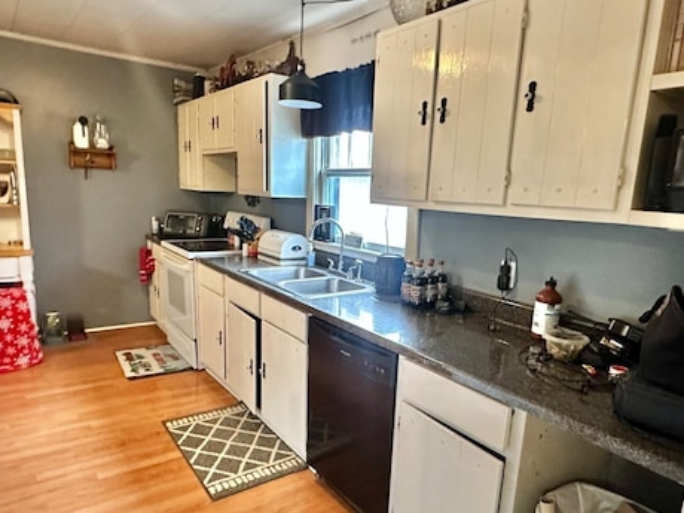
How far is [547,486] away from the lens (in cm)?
134

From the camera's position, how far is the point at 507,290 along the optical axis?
1.98 metres

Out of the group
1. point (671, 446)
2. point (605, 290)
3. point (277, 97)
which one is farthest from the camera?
point (277, 97)

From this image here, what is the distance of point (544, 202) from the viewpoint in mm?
1553

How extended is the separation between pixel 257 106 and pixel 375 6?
3.28 ft

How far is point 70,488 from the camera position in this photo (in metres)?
2.21

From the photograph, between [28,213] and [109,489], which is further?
[28,213]

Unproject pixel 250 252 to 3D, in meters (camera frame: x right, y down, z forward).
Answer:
(-0.66, -0.02, 3.52)

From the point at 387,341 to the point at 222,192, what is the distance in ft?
10.8

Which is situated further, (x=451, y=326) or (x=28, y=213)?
(x=28, y=213)

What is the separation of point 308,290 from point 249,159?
1.16 m

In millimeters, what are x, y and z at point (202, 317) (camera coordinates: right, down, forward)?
(-969, 436, 3398)

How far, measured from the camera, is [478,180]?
178 centimetres

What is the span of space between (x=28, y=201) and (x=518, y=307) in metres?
3.98

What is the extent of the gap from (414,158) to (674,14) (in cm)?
101

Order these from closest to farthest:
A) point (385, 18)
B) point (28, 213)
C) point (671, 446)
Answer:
point (671, 446) < point (385, 18) < point (28, 213)

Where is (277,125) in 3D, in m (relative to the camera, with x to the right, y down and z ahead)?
(-0.41, -0.84, 3.19)

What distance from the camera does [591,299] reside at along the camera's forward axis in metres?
1.70

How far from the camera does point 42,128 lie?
409cm

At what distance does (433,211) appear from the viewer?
7.70 feet

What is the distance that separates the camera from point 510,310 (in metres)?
1.96

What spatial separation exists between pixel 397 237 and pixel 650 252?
4.60 feet

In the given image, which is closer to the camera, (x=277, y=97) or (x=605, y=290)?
(x=605, y=290)
